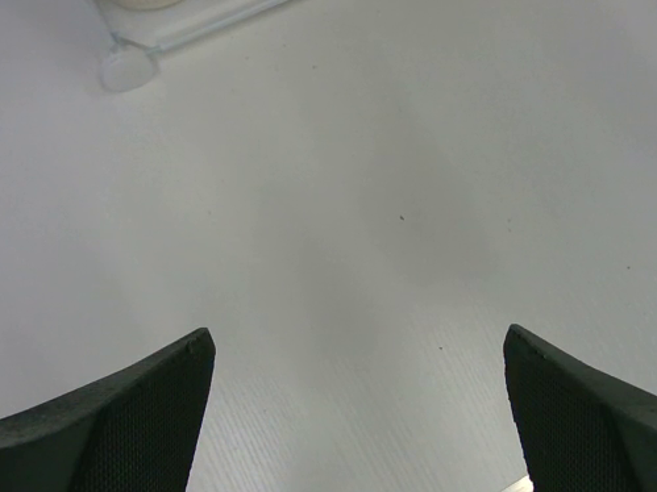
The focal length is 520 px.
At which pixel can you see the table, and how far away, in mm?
[356,350], 358 mm

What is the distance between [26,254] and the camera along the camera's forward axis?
370 millimetres

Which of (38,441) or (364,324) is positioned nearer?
(38,441)

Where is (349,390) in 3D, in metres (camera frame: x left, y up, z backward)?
(-0.015, -0.100, -0.352)

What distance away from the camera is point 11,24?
1.342ft

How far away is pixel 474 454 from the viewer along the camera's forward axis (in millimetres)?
343

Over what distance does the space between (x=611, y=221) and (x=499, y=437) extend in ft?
0.606

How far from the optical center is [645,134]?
40.0 cm

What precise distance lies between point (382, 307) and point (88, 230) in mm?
214

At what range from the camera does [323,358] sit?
356 mm

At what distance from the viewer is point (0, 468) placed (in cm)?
6.4

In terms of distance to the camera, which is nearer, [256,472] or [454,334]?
[256,472]

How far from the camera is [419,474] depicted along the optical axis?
0.340 meters

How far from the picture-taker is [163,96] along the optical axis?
39.9cm

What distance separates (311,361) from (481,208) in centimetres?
16.9

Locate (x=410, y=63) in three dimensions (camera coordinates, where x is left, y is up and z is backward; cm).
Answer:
(-6.5, 14.3, -40.9)

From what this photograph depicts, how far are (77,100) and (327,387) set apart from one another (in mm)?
279

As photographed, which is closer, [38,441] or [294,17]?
[38,441]
